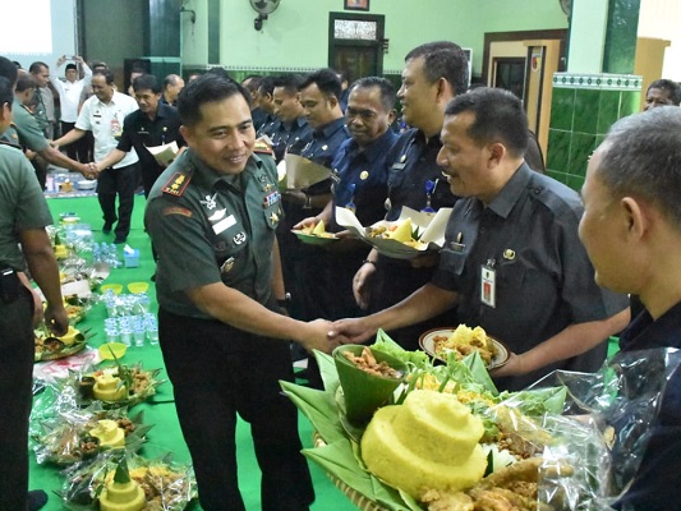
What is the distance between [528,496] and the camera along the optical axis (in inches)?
47.5

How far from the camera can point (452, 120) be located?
2123mm

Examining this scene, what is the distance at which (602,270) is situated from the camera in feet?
3.65

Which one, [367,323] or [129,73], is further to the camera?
[129,73]

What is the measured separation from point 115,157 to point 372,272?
3873 mm

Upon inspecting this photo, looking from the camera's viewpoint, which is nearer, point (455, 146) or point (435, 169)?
point (455, 146)

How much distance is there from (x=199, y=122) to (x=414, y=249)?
840 mm

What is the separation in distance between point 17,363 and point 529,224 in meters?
1.70

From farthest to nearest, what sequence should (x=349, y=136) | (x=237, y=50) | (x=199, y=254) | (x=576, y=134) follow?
(x=237, y=50) > (x=576, y=134) > (x=349, y=136) > (x=199, y=254)

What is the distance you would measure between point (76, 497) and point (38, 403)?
37.7 inches

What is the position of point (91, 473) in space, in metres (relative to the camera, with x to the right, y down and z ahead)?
(-0.95, 0.83, 2.65)

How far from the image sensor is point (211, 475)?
2.17 meters

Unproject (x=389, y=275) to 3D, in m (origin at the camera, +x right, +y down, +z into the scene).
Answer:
(0.20, 0.08, 2.93)

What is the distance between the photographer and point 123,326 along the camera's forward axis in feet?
13.8

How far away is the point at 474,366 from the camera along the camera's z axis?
176 centimetres

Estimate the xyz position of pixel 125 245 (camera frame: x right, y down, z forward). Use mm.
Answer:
(-1905, -85, 6193)

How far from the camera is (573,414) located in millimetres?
1457

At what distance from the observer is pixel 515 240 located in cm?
203

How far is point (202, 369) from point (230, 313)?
23cm

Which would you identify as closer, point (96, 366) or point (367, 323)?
point (367, 323)

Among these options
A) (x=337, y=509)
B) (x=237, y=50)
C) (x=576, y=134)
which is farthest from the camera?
(x=237, y=50)

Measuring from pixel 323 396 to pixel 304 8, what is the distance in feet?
28.6

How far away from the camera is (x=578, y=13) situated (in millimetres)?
4981
